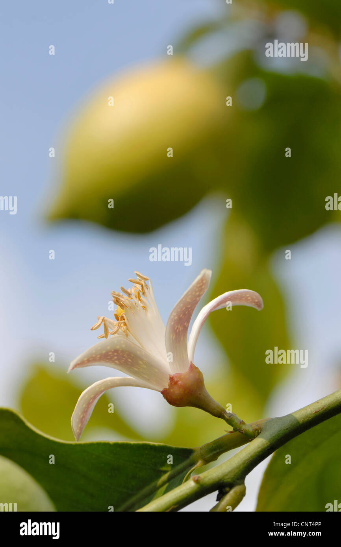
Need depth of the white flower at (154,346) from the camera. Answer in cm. The camera is 17.1 cm from the white flower at (154,346).
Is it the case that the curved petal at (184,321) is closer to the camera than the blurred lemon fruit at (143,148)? Yes.
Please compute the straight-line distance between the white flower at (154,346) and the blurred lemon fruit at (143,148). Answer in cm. Estimated: 13.3 cm.
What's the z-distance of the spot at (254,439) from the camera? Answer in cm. 14.9 cm.
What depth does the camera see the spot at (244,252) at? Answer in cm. I'd estimate 31.2 cm.
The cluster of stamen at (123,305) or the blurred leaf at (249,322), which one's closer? The nearer one is the cluster of stamen.
